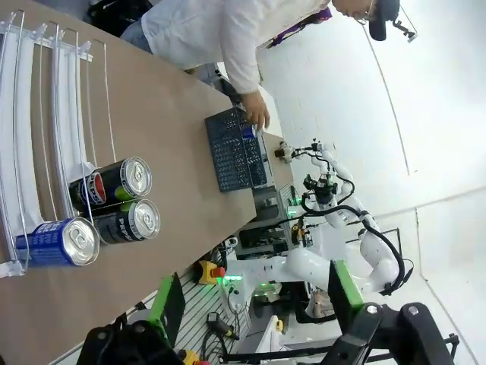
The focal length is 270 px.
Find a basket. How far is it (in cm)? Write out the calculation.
Position in the image: (231, 151)
Endpoints: (228, 109), (246, 187)
Apparent size = √((246 − 228)² + (187 − 109)²) = 80 px
True size ≈ 28.4 cm
Distance = focal length × true size / apparent size = 270 × 28.4 / 80 = 95.8 cm
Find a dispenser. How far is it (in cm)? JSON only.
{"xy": [46, 114], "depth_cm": 35.1}
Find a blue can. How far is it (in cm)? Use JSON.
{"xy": [57, 241], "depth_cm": 23.2}
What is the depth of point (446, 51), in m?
3.201
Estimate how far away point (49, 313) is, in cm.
29.9
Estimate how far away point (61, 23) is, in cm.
36.9
